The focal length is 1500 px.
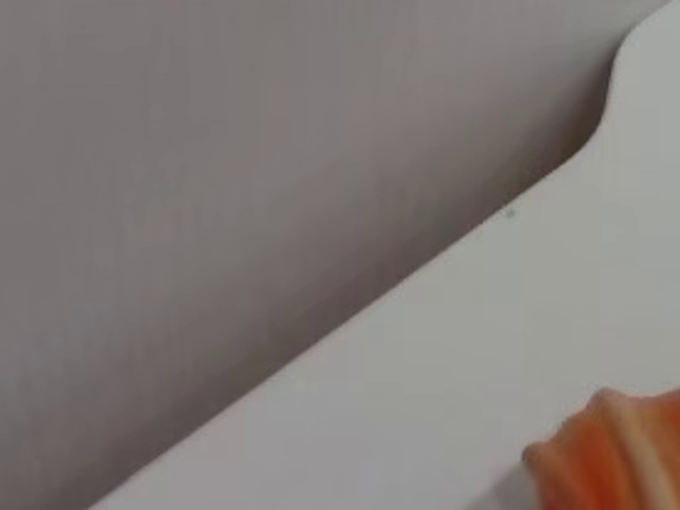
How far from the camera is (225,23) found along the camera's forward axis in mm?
313

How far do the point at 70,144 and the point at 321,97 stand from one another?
0.072m

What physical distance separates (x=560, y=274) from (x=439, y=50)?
64 mm

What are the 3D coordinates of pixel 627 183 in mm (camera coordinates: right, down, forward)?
(77, -19, 398)

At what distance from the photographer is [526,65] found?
409 mm

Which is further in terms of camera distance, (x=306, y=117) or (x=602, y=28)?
(x=602, y=28)

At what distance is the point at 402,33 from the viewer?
0.360 m

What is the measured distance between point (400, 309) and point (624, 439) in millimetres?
85

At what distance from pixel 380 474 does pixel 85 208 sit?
0.088 metres

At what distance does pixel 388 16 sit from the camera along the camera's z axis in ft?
1.154

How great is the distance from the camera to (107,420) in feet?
1.184

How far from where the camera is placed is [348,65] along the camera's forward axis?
35.1 centimetres

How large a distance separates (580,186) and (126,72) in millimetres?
145

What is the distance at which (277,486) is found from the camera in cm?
33.3

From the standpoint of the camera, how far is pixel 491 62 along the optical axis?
1.298 feet

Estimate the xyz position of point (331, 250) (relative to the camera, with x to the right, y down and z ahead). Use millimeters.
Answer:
(-2, -1, 390)

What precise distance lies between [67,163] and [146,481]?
7.6 cm

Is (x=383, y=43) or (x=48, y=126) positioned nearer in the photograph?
(x=48, y=126)

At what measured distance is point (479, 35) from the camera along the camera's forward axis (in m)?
0.385

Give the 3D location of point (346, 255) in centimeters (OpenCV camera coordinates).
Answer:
(0.2, 0.0, 39.7)

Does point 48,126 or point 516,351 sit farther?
point 516,351
